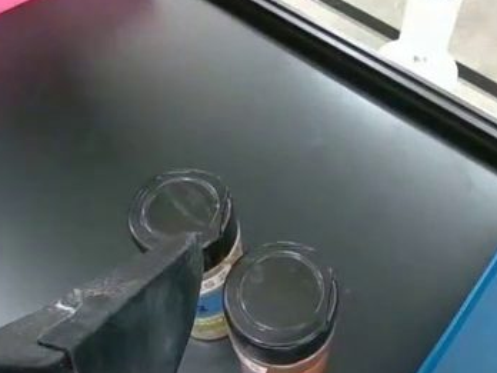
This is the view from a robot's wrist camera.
Operator: Should the gripper go up or down in the frame to retreat from the black-capped spice jar seen at (283, 287)?
Robot: up
Operator: Is the black-capped spice jar seen at (283, 287) currently positioned left of the claw? True or false?
Robot: true
